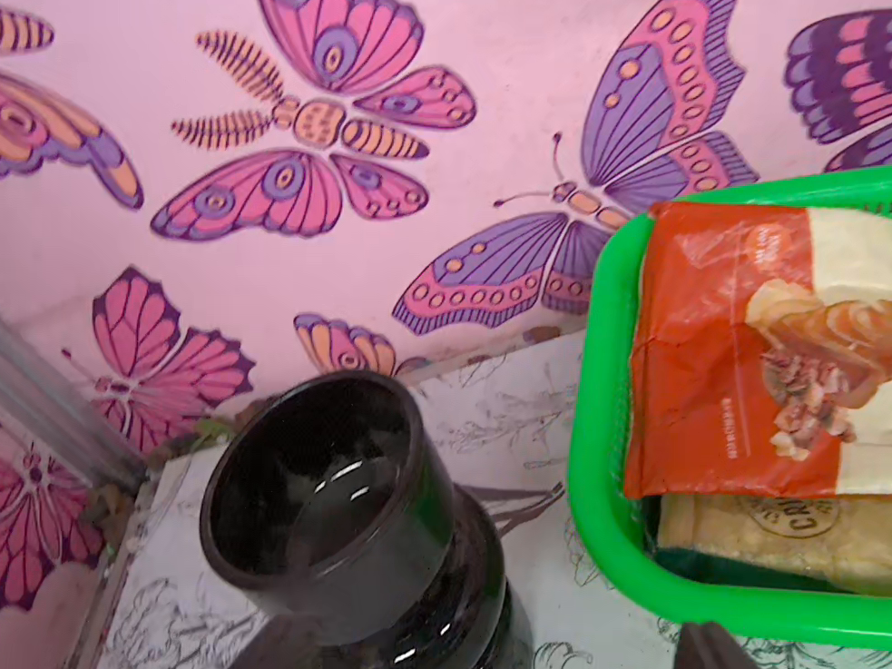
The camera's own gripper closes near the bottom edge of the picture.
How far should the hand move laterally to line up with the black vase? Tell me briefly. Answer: Roughly 4.5 cm left.
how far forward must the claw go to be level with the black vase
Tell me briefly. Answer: Roughly 8.7 cm ahead of the tips.
